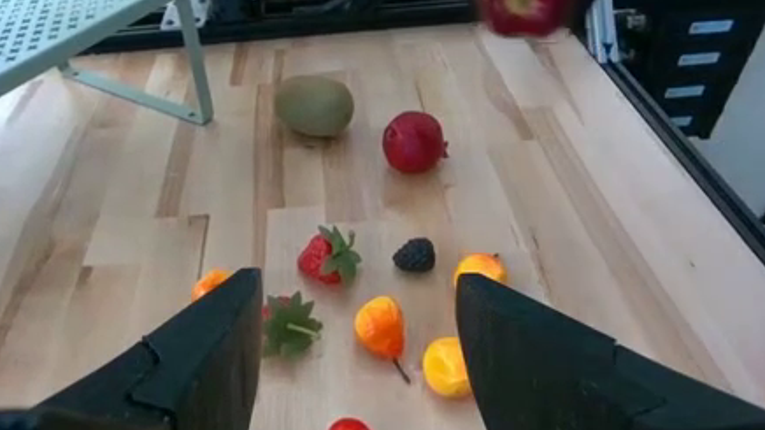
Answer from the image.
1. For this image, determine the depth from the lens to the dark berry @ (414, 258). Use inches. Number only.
14.3
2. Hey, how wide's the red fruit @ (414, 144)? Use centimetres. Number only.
4.6
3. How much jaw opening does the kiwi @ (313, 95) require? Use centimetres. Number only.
6.7
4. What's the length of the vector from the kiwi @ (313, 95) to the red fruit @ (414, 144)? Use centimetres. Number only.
9.8
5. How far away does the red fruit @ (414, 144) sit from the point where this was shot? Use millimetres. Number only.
424
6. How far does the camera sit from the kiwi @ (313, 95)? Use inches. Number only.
18.4
